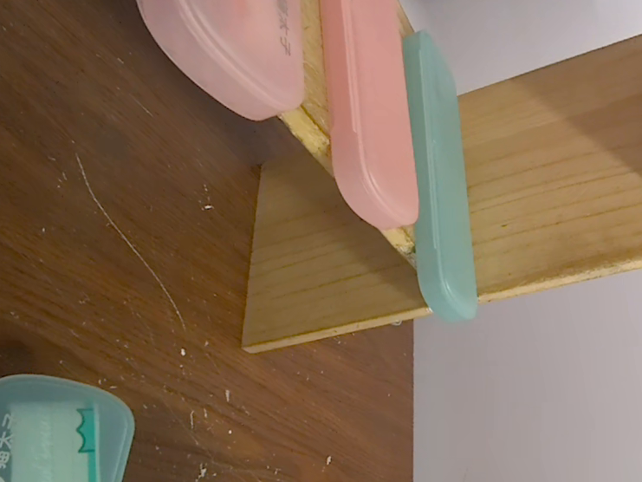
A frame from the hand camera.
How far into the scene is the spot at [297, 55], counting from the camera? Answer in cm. I'd say 27.0 centimetres.
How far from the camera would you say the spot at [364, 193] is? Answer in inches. I'd estimate 12.7 inches.
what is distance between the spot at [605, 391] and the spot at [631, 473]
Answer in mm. Around 109 millimetres.
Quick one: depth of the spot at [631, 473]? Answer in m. Maybe 0.673 metres.
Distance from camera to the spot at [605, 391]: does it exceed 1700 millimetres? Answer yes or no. no
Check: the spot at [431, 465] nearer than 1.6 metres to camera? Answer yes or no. yes
